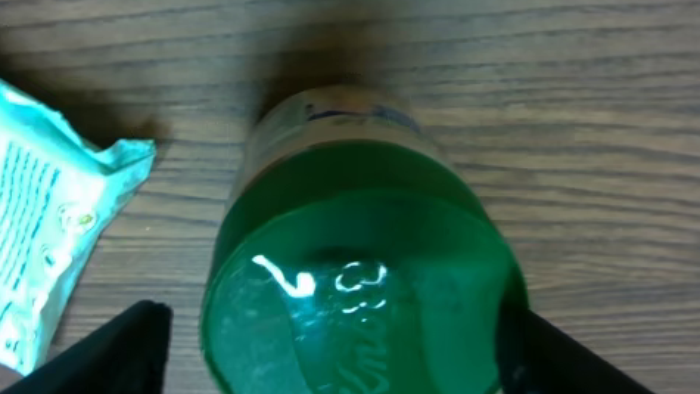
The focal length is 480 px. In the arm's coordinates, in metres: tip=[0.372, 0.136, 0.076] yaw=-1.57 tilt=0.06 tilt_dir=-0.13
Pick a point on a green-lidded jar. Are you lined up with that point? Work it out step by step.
Green-lidded jar: at (366, 275)
Spot straight below the gripper: (333, 328)
Error right in the image ≈ 0.006 m
Error up in the image ≈ 0.013 m
Image right, in the arm's axes = (cos(yaw), sin(yaw)) = (cos(-1.57), sin(-1.57)) = (0.001, -1.000)
Image up, in the arm's axes = (-sin(yaw), cos(yaw)) = (1.000, 0.001)
Move = error right × image right + error up × image up = 0.006 × (0.001, -1.000) + 0.013 × (1.000, 0.001) = (0.013, -0.006) m
Target = tip + move = (0.372, 0.136) + (0.013, -0.006) = (0.385, 0.130) m
Length of the move = √(0.013² + (-0.006)²) = 0.014 m
Lined up (within 0.02 m)? 0.014 < 0.02, so yes
